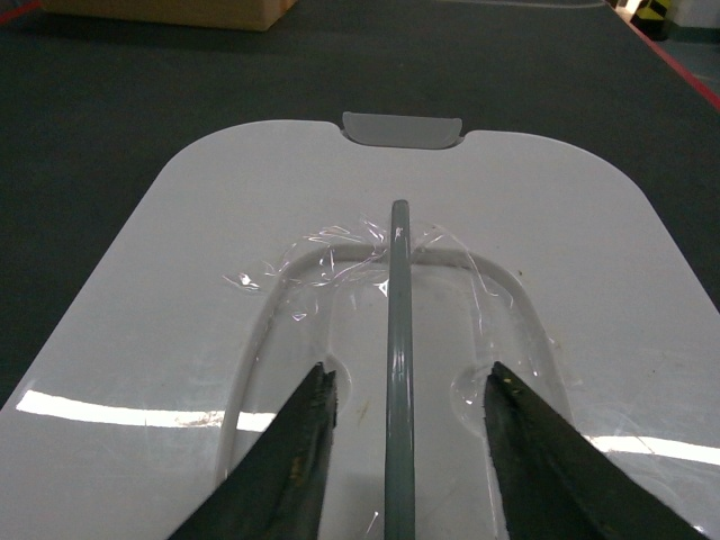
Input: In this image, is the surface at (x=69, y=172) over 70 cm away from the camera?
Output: no
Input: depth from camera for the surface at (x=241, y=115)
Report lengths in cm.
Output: The camera is 61.5 cm from the surface at (x=241, y=115).
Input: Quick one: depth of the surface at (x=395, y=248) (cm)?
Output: The camera is 14.3 cm from the surface at (x=395, y=248).
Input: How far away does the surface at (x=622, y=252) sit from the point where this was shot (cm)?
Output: Roughly 17.5 cm.
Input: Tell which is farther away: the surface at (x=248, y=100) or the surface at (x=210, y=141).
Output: The surface at (x=248, y=100), by depth.
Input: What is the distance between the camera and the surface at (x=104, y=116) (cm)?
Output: Its depth is about 59.0 cm.
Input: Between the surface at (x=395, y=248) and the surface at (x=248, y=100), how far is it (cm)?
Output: Around 58.6 cm.
